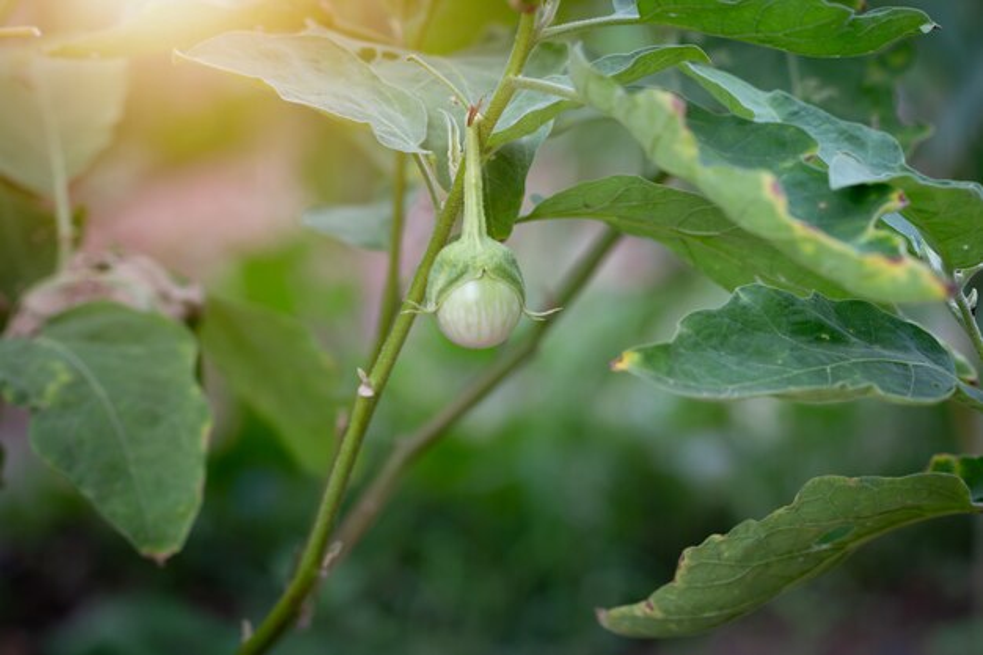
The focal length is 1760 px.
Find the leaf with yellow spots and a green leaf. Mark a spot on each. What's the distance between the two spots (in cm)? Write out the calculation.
Leaf with yellow spots: at (771, 187), depth ≈ 51.6 cm
Green leaf: at (371, 80), depth ≈ 62.7 cm
Offset across the image ≈ 13.4 cm
Depth offset = 62.7 - 51.6 = 11.1 cm
Straight-line distance = sqrt(offset across the image^2 + depth offset^2) = sqrt(13.4^2 + 11.1^2) = 17.4 cm
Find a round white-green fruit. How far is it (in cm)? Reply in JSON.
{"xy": [479, 313], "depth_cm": 59.3}
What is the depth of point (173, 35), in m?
0.710
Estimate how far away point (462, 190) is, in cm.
61.2
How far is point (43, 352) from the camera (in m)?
0.791
